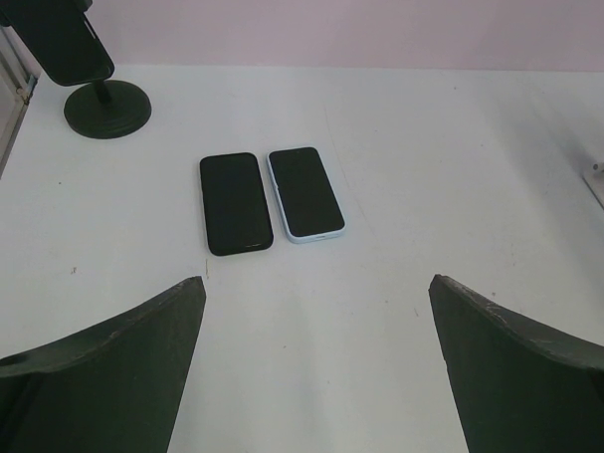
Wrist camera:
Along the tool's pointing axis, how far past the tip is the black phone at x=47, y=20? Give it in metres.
0.334m
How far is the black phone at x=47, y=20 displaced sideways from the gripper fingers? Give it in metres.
0.275m to the left
